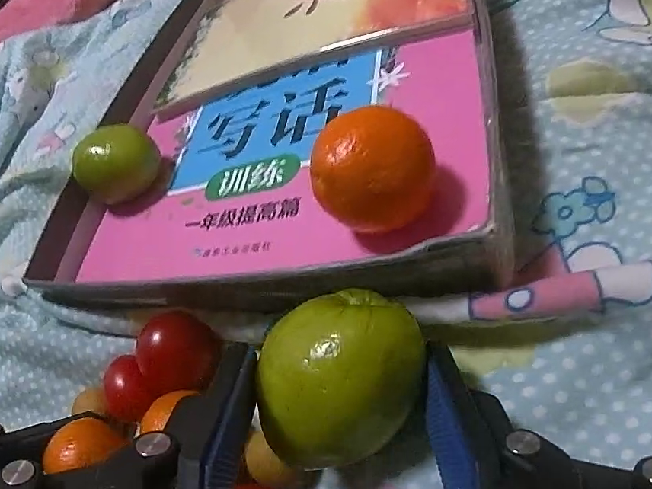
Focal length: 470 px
true width of the orange at (372, 158) ... 3.8 centimetres
the green fruit at (343, 365) width across ... 4.0 centimetres
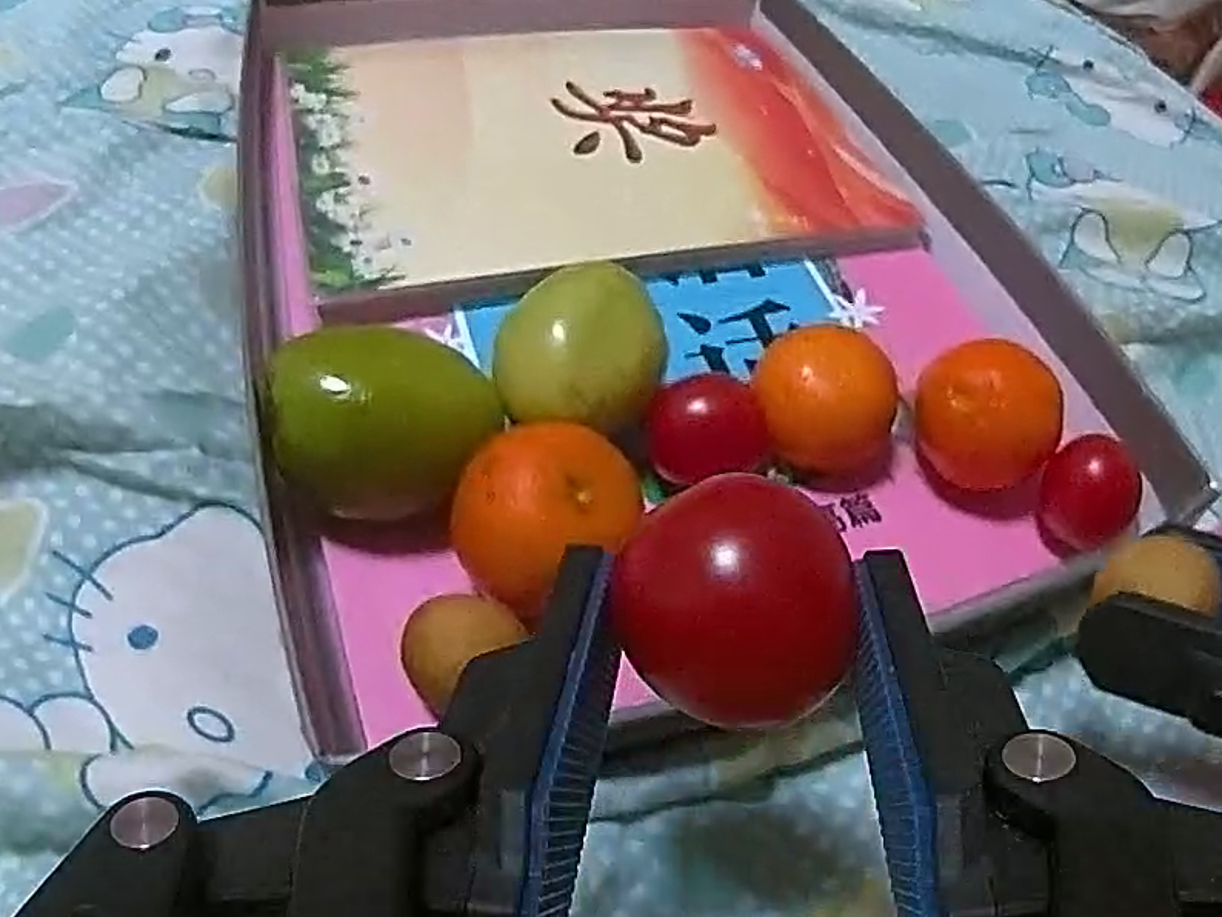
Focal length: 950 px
true width of the tomato at (731, 594) ... 3.0 centimetres
